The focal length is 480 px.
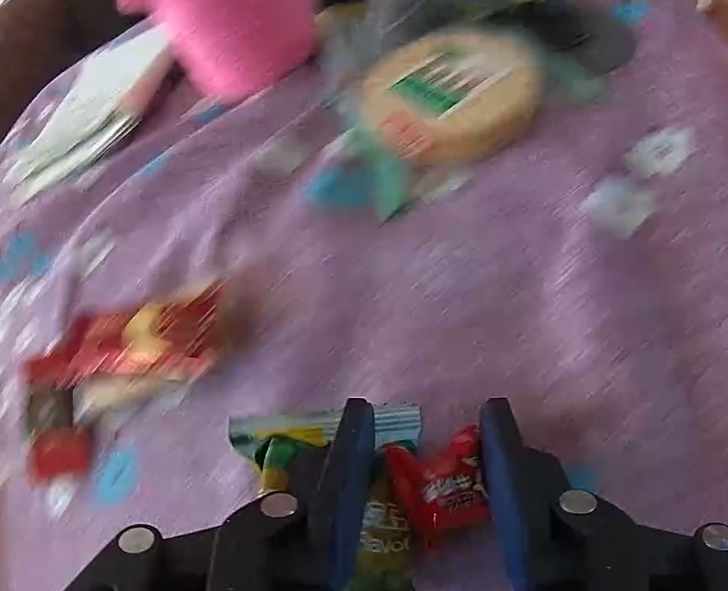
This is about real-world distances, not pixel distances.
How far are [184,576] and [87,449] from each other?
5.51 inches

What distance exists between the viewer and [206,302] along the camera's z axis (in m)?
0.162

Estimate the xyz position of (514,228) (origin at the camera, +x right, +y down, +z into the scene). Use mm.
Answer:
(49, -22, 151)

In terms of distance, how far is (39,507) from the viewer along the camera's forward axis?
169mm

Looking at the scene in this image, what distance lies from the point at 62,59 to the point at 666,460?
72.96 inches

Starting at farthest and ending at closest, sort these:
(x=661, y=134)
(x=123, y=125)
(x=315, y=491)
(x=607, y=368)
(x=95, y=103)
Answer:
(x=95, y=103) > (x=123, y=125) > (x=661, y=134) > (x=607, y=368) > (x=315, y=491)

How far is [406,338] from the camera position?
0.483ft

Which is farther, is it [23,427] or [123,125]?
[123,125]

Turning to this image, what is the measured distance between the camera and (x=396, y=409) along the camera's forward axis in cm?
13.2

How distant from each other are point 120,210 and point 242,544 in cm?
21.7

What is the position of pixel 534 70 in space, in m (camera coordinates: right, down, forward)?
(0.068, -0.092, 0.172)

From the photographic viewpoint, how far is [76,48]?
1272 mm

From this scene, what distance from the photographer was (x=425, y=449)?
0.421 feet

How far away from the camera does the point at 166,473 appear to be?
0.155 metres

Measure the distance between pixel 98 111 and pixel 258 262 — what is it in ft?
0.909

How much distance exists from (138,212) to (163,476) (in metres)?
0.137

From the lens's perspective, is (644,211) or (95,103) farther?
(95,103)

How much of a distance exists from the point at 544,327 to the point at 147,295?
0.528 feet

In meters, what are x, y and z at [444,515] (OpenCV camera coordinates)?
(0.018, 0.051, 0.103)

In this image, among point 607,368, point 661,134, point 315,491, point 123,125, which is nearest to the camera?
point 315,491

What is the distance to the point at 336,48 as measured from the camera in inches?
9.61

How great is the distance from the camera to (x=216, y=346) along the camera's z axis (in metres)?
0.157

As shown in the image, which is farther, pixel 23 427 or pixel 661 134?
pixel 23 427
